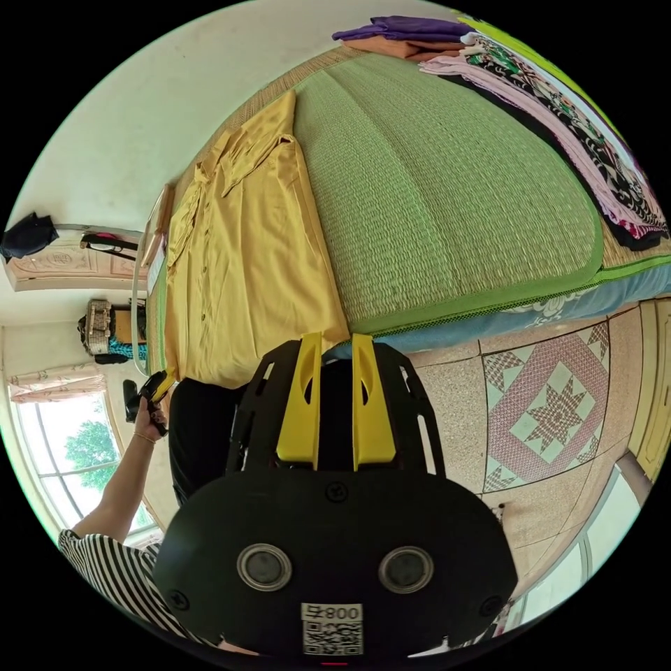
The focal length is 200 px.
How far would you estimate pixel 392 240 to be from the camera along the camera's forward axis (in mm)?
197

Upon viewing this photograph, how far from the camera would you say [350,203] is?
0.222 m

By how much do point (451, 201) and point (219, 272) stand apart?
1.427 ft

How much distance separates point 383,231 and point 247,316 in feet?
0.810

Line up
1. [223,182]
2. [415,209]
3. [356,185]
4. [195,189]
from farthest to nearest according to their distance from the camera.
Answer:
[195,189], [223,182], [356,185], [415,209]

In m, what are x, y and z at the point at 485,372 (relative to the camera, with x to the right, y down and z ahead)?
(0.585, 0.129, 0.637)

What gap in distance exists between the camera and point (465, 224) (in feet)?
0.518

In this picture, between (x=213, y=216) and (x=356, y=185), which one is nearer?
(x=356, y=185)

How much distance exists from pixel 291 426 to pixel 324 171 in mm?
346

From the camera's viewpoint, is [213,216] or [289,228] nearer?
[289,228]

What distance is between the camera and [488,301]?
5.94 inches

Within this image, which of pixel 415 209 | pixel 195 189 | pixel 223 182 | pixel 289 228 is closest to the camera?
pixel 415 209

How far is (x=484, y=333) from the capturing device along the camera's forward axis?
0.630 ft

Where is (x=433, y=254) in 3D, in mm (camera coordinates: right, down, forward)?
(99, -88, 175)

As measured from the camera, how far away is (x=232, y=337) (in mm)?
335

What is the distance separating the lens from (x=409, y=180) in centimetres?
17.9

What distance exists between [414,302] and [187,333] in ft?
1.897

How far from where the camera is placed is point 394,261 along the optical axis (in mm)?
197

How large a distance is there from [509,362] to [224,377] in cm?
94.3

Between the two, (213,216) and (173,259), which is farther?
(173,259)

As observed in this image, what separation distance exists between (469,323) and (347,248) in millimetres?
165

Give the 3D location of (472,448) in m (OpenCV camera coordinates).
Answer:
(0.594, 0.474, 0.656)

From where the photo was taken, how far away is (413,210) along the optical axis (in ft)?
0.597
